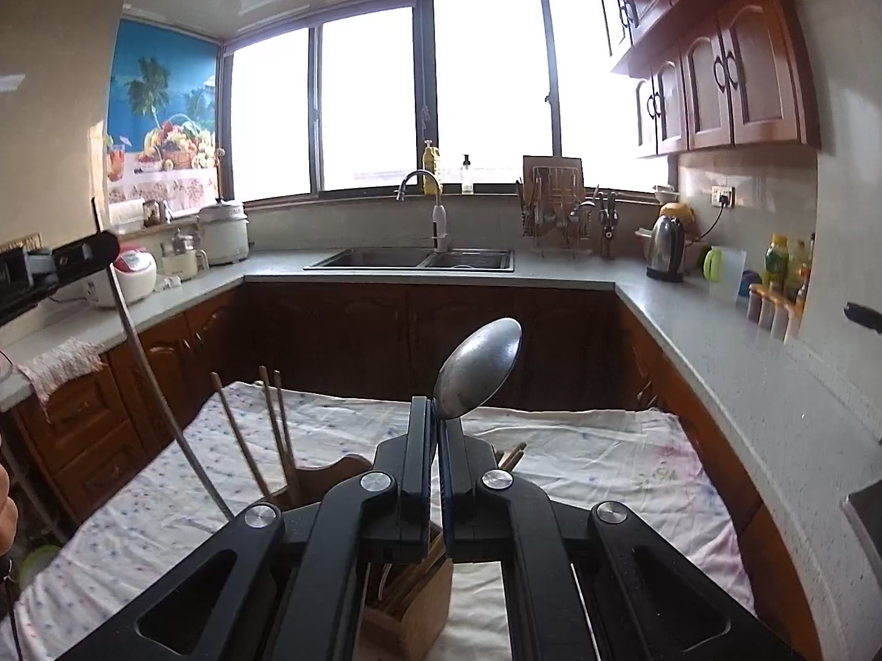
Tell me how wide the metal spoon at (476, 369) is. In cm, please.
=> About 1.8 centimetres, judging by the image.
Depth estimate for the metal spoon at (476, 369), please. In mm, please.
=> Approximately 106 millimetres.
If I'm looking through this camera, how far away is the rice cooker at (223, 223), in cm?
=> 159.7 centimetres, roughly.
